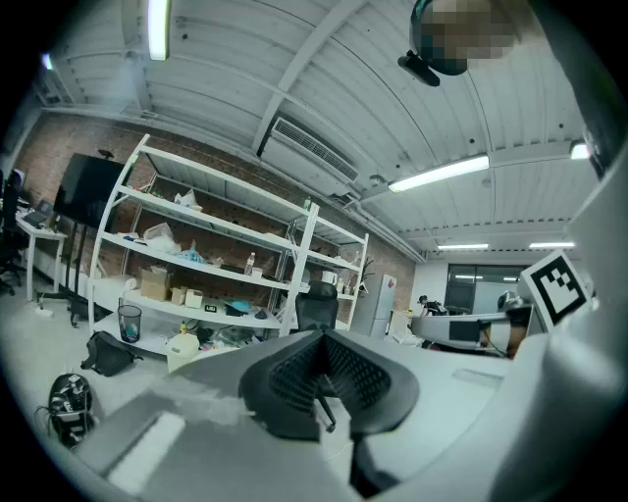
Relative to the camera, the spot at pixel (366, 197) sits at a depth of 88.8 in.
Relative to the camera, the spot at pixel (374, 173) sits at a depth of 75.8 in.
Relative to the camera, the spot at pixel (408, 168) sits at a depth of 63.0 in.
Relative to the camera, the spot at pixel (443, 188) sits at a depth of 66.3 in.
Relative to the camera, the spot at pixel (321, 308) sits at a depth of 52.6 in.
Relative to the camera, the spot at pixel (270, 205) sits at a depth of 63.8 in.
